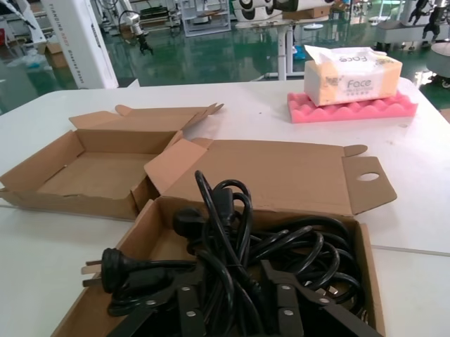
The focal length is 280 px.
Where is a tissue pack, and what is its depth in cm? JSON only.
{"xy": [342, 75], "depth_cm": 49.5}
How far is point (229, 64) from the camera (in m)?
3.511
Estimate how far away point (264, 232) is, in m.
0.301
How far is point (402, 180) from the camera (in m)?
0.380
